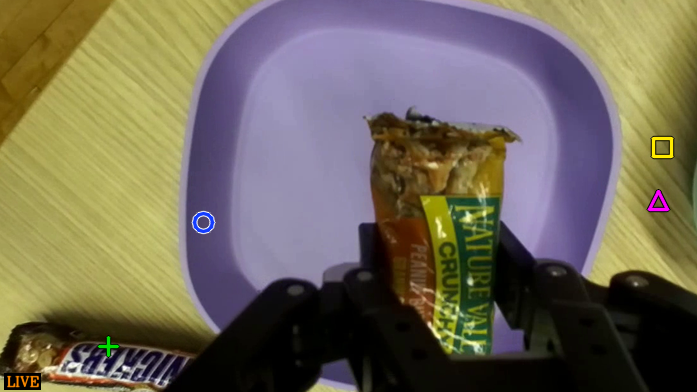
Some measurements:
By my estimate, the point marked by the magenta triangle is 0.222 meters from the camera.
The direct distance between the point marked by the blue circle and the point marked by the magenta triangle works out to 0.219 meters.
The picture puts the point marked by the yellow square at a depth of 0.216 meters.
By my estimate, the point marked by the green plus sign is 0.248 meters from the camera.
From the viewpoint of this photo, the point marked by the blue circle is 0.226 meters away.
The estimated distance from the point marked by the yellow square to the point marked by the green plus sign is 0.294 meters.
